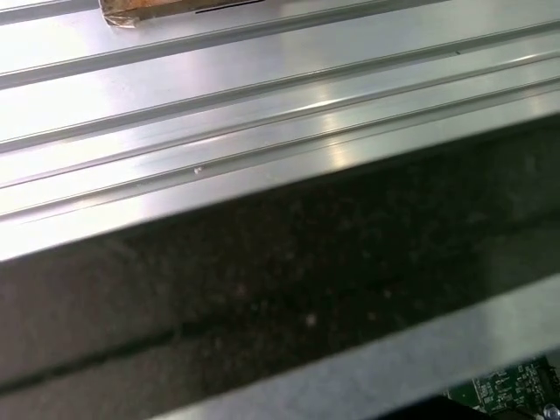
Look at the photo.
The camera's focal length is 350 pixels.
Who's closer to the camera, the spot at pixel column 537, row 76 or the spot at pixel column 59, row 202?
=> The spot at pixel column 59, row 202.
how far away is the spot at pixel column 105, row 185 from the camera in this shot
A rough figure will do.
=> About 199 mm.
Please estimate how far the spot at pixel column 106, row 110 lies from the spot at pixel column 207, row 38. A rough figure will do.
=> About 75 mm.
